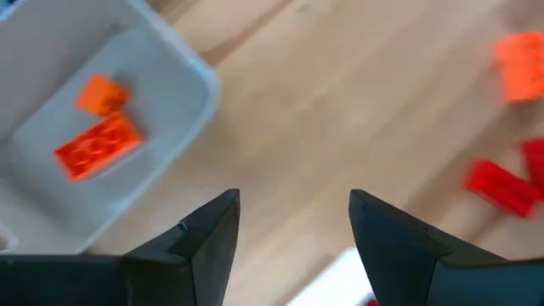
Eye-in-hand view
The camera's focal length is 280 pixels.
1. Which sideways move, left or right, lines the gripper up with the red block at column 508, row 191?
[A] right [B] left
A
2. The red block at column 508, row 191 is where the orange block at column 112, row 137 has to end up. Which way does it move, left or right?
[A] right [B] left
A
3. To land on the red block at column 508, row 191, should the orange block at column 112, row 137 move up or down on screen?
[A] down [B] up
A
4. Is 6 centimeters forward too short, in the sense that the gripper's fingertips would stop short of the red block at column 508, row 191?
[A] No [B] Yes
B
